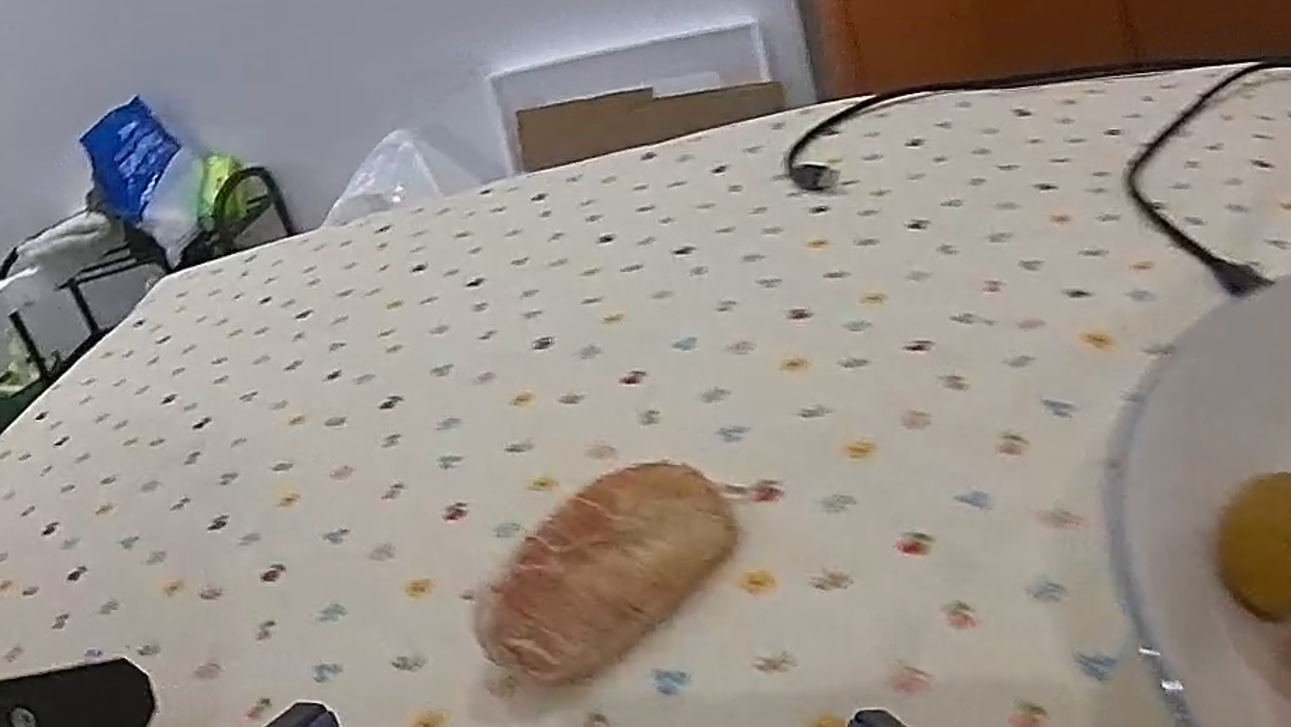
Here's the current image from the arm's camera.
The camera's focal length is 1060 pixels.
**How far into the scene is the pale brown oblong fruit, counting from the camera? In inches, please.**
9.3

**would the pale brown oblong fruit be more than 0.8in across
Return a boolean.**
True

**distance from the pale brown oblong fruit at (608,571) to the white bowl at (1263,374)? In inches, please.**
6.1

